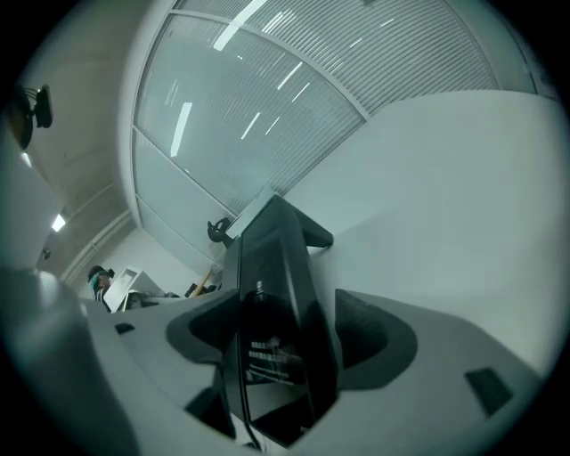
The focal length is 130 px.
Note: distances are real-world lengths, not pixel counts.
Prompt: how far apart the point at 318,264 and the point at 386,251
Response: About 9 cm.

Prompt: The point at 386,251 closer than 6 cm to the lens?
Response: No.

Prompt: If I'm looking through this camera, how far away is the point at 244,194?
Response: About 93 cm.

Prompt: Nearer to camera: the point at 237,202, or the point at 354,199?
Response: The point at 354,199.

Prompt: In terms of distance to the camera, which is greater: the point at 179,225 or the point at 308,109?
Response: The point at 179,225.

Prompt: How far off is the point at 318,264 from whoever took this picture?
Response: About 18 cm.

